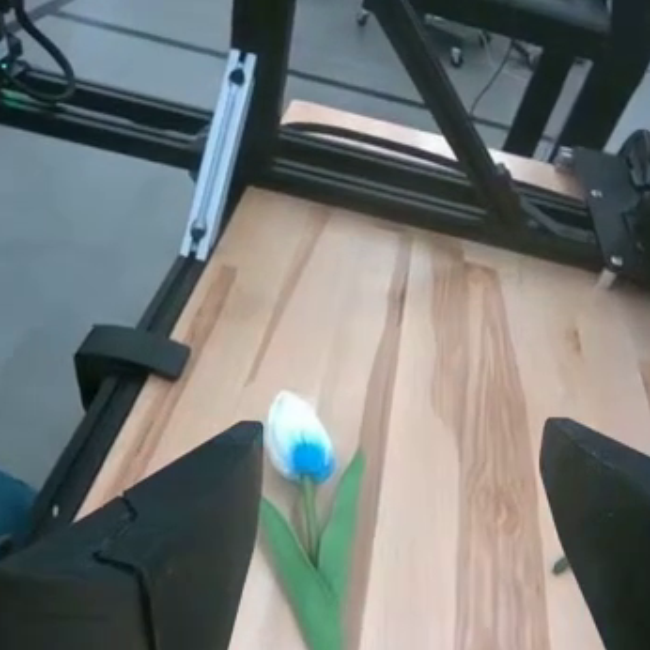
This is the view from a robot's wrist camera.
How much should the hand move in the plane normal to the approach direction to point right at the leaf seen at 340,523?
The gripper should go 1.3 cm to the left and 13.9 cm down.
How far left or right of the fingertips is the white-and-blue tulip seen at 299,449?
Best guess: 3.4 cm to the left.
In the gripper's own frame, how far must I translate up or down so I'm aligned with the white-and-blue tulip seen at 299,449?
You'd move 10.2 cm down.
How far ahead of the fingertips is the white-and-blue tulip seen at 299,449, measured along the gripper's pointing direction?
About 16.6 cm.
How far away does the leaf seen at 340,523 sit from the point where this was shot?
30.6 cm, roughly.
